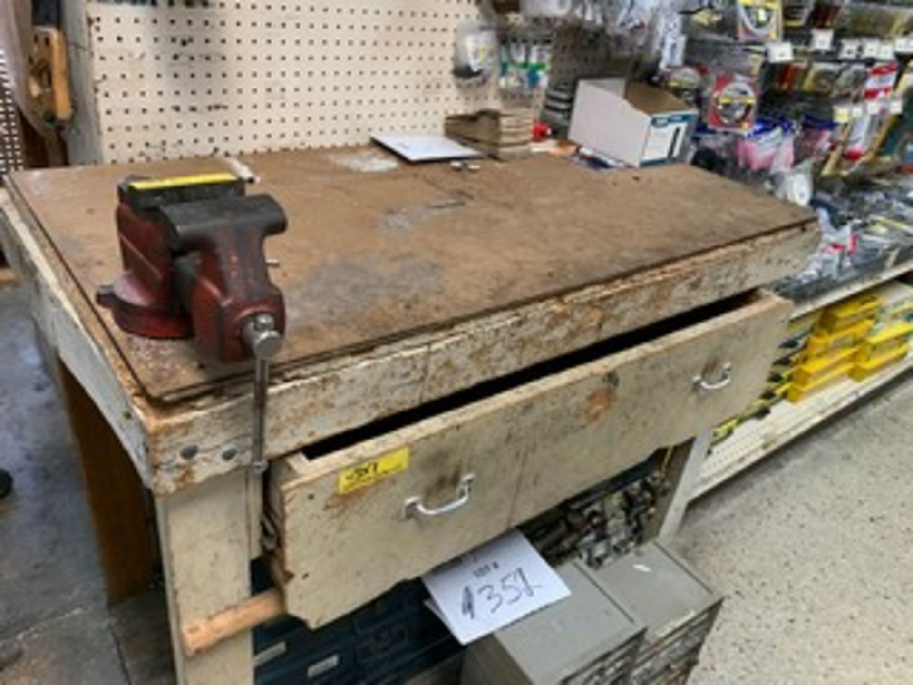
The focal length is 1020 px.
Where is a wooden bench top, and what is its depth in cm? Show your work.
Position in the image: (410, 242)
Edges: (65, 264), (810, 215)
Size in pixels = sqrt((810 - 65)^2 + (264 - 215)^2) = 747 px
Real size: about 121.5 cm
Depth = focal length * real size / size in pixels = 1020 * 121.5 / 747 = 165.9 cm
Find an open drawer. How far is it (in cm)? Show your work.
Position in the image: (503, 456)
Edges: (276, 562), (784, 329)
Size in pixels = sqrt((784 - 276)^2 + (562 - 329)^2) = 559 px
Real size: about 86.0 cm
Depth = focal length * real size / size in pixels = 1020 * 86.0 / 559 = 156.9 cm
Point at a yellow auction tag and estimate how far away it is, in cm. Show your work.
Position in the image: (183, 181)
Edges: (130, 185), (237, 176)
Size in pixels = sqrt((237 - 130)^2 + (185 - 176)^2) = 107 px
Real size: about 13.3 cm
Depth = focal length * real size / size in pixels = 1020 * 13.3 / 107 = 126.8 cm
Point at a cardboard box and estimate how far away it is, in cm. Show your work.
Position in the image: (631, 122)
Edges: (573, 109), (690, 135)
Size in pixels = sqrt((690 - 573)^2 + (135 - 109)^2) = 120 px
Real size: about 25.8 cm
Depth = focal length * real size / size in pixels = 1020 * 25.8 / 120 = 219.3 cm
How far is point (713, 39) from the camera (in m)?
2.35
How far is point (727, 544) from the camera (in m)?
2.62
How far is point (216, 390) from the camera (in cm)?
127.3
